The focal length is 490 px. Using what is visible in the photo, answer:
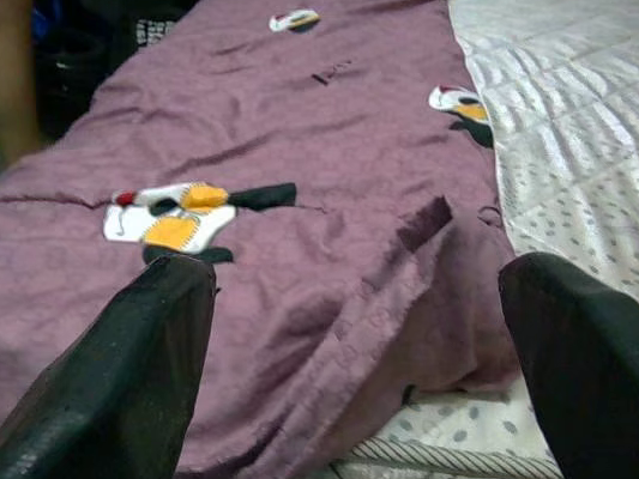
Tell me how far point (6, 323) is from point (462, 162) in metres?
0.34

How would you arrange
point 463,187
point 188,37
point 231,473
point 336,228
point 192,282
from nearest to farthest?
1. point 192,282
2. point 231,473
3. point 336,228
4. point 463,187
5. point 188,37

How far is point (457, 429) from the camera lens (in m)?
0.25

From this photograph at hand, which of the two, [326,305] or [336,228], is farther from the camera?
[336,228]

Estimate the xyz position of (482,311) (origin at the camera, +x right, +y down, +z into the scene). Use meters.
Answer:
(0.083, 0.037, 0.247)

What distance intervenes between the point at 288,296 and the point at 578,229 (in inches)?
10.23

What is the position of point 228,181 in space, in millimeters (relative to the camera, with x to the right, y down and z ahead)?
(-73, -47, 390)

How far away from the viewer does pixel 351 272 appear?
293mm

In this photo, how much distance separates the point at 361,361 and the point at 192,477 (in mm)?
95

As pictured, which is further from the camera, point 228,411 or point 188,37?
point 188,37

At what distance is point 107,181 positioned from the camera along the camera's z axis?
39.1cm

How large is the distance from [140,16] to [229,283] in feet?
3.31

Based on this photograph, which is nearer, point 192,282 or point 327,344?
point 192,282

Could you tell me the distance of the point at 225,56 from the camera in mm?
625

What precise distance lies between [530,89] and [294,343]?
49.9 cm

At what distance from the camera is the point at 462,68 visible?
59.3 cm

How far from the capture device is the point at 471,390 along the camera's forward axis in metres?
0.27

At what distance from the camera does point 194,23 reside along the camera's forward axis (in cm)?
72.9

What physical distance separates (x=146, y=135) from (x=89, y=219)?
12.7 cm

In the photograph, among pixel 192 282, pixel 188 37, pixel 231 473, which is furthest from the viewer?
pixel 188 37

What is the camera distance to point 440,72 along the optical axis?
570 mm

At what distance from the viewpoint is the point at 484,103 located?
0.56 m

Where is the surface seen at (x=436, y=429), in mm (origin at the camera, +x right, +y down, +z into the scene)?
(61, 99, 253)
